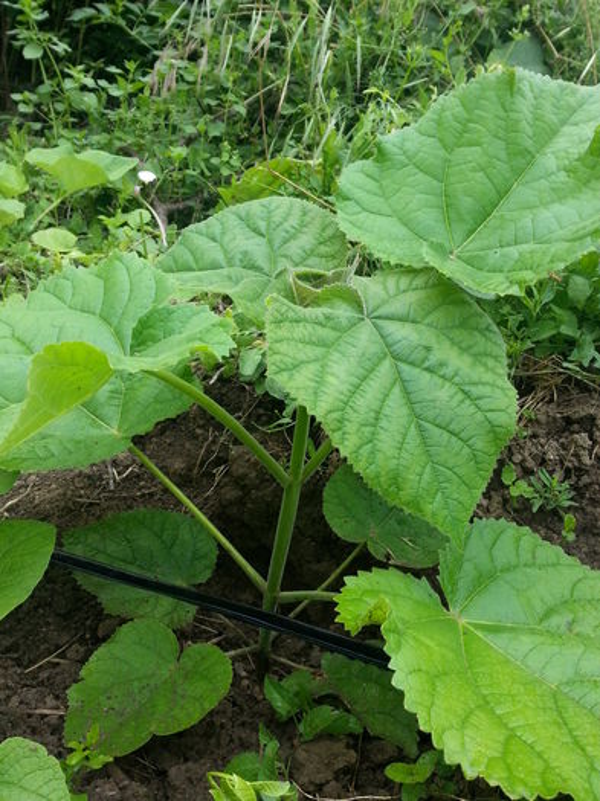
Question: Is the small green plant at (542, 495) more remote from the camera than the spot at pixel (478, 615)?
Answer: Yes

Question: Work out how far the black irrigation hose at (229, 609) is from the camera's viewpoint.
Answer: Around 141.0 centimetres

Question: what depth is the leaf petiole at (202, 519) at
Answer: Around 144.0 centimetres

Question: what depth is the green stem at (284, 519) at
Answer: Around 138.7 centimetres

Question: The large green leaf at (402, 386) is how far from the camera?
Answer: Around 123.2 centimetres

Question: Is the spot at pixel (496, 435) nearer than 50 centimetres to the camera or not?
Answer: No

